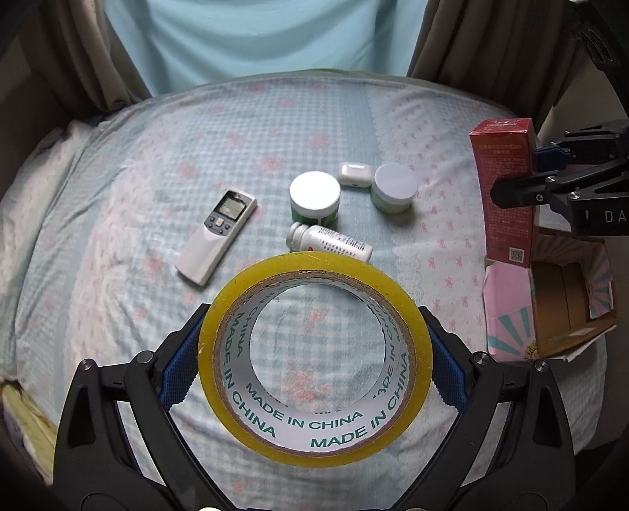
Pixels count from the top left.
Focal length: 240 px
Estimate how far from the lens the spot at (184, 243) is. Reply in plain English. Looking through the camera, the spot at (184, 243) is about 0.347 m away.
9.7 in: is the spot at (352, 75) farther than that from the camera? Yes.
